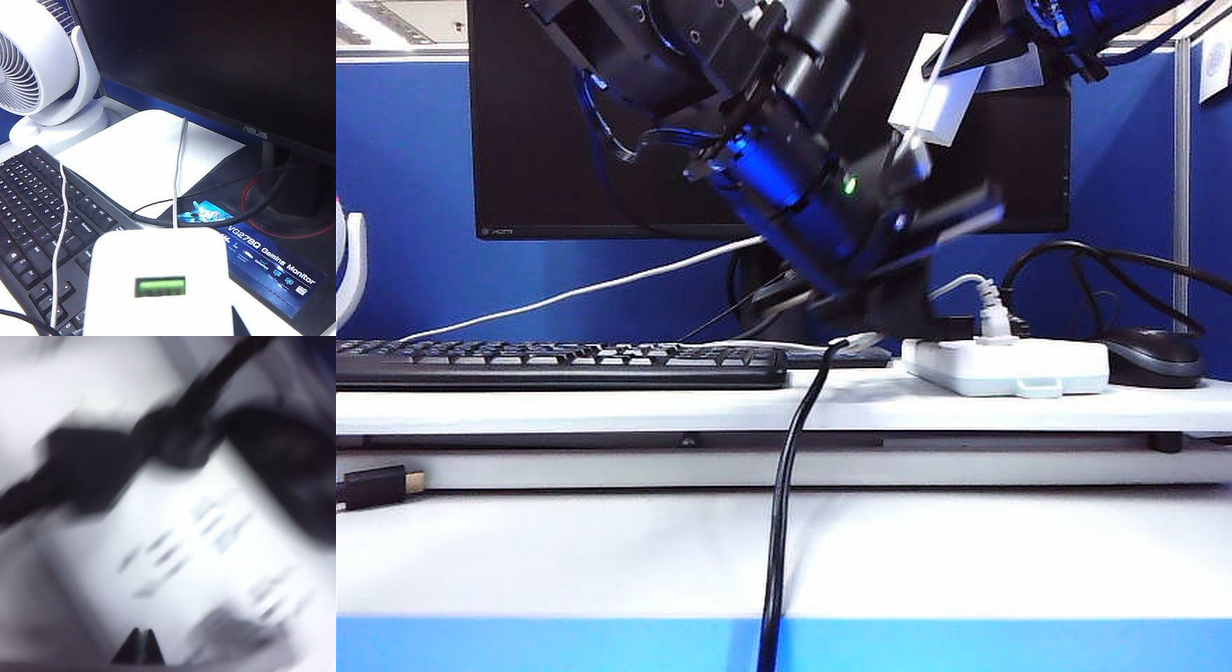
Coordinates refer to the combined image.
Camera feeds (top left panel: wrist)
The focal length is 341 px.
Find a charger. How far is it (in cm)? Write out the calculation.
Position in the image: (155, 289)
Edge pixels: (88, 294), (228, 294)
Span in pixels = 228 - 88 = 140 px
Physical span ≈ 3.4 cm
Depth = focal length × physical span / span in pixels = 341 × 3.4 / 140 = 8.3 cm
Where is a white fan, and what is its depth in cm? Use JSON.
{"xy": [24, 68], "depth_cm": 59.1}
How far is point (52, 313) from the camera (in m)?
0.346
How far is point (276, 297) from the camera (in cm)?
33.4
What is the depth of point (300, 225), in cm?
39.4
